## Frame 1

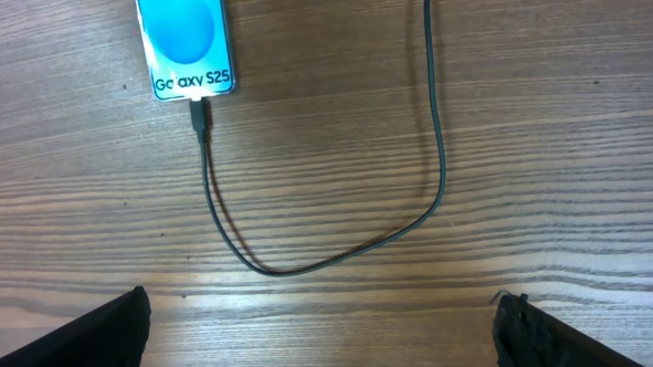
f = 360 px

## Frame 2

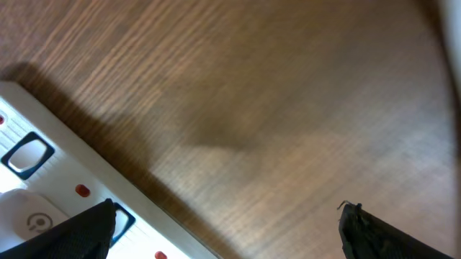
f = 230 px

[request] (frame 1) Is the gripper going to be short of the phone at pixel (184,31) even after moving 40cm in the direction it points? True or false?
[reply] False
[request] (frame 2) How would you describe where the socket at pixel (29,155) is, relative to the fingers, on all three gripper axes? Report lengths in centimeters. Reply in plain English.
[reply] 9.9cm left, 1.1cm up and 2.6cm forward to reach the socket at pixel (29,155).
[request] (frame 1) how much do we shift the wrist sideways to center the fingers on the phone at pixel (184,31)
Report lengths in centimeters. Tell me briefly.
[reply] About 10.8cm left.
